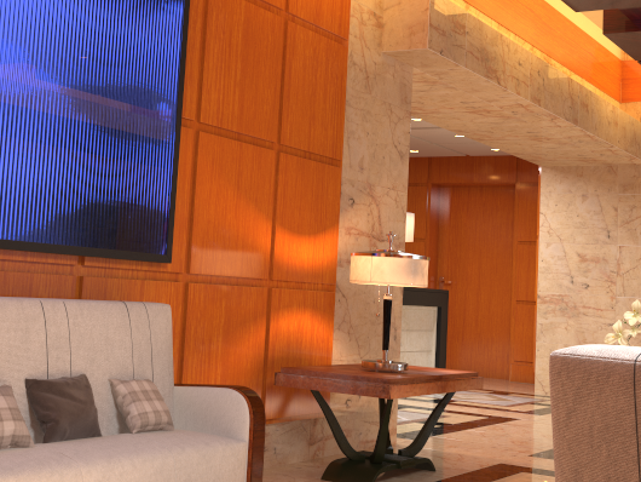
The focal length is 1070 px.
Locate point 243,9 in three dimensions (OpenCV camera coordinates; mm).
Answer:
(-432, -1304, 5948)

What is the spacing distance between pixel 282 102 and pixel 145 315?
1.95 meters

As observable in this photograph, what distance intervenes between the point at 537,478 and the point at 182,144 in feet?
9.89

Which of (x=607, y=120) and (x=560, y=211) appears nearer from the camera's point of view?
(x=607, y=120)

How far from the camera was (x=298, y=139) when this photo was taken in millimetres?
6486

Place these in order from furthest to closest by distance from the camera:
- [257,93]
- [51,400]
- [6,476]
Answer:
[257,93], [51,400], [6,476]

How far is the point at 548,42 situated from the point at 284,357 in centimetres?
547

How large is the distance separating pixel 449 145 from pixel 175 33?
329 inches

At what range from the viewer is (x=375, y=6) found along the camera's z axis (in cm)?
742

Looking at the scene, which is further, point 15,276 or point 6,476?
point 15,276

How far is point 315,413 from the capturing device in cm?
674

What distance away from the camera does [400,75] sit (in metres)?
7.78

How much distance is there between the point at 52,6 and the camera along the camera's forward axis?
4591 mm

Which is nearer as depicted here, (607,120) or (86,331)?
(86,331)

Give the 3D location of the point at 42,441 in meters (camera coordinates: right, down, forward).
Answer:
(-1.06, 0.76, 4.10)

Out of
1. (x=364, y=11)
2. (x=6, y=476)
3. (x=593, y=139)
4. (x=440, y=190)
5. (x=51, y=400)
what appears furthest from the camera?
(x=440, y=190)

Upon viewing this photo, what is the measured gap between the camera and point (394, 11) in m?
7.47

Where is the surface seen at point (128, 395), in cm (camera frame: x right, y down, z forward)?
(-81, 65, 456)

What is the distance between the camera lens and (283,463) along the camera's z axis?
6.52 m

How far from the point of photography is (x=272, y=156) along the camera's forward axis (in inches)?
246

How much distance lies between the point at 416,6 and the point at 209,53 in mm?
2212

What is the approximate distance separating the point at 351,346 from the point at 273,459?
42.9 inches

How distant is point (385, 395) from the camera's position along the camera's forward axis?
5.69 metres
